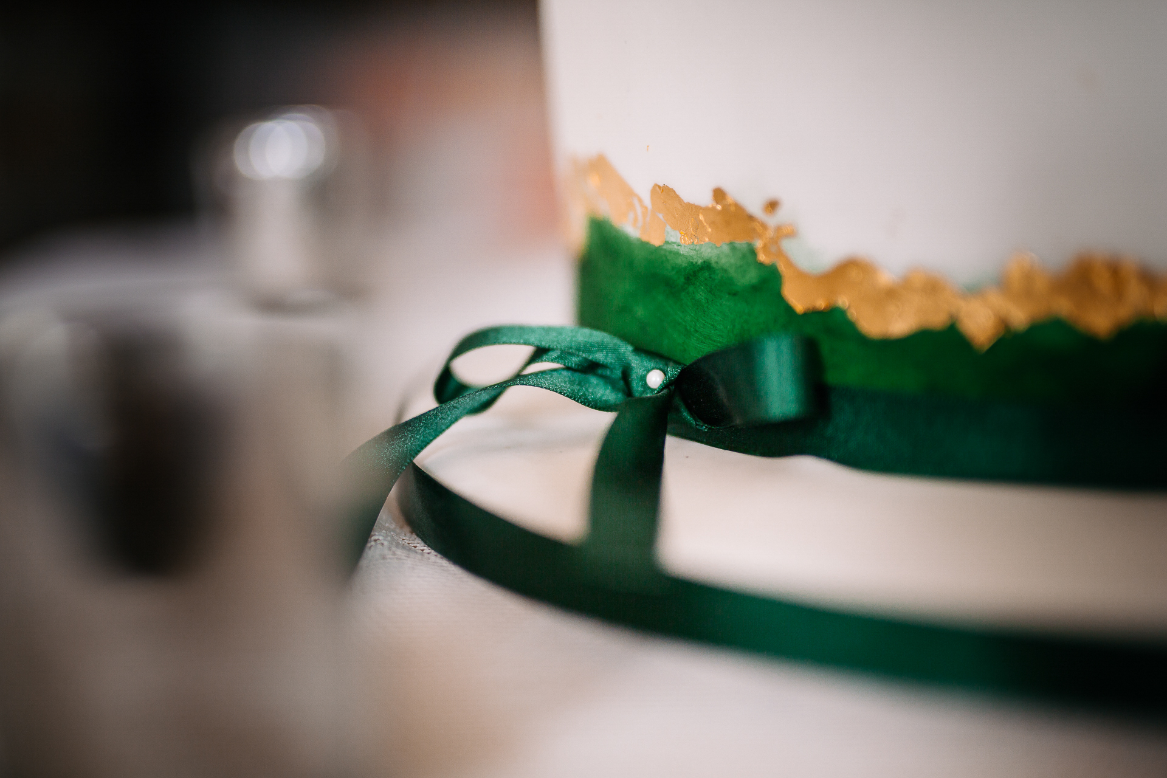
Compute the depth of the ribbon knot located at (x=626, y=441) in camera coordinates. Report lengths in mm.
Somewhere near 209 mm.

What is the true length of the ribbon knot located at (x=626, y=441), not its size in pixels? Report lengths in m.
Probably 0.094 m.

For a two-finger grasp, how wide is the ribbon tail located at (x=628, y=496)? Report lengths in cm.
Maybe 1.2 cm.

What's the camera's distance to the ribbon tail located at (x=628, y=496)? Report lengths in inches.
I'd estimate 7.9 in.

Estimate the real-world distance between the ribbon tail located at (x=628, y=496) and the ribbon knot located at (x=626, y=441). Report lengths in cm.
My estimate is 1.3 cm.

